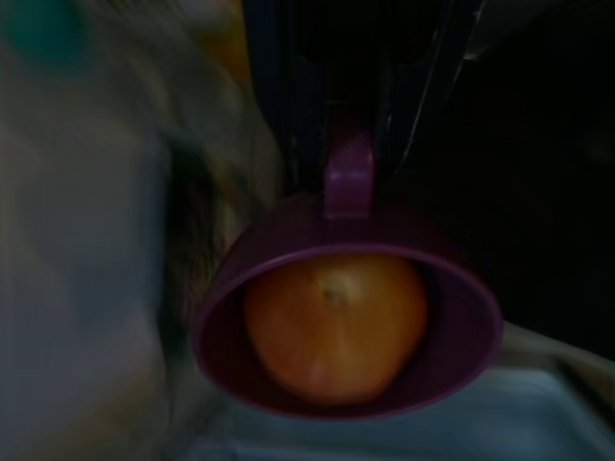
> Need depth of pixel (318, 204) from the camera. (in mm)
100mm.
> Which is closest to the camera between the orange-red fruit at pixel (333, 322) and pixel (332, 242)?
Pixel (332, 242).
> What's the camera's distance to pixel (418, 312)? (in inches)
4.7in.
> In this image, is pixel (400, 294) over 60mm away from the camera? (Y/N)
Y.
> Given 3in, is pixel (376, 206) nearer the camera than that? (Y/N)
N.
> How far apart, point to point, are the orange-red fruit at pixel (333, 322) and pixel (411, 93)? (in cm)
6.8cm.
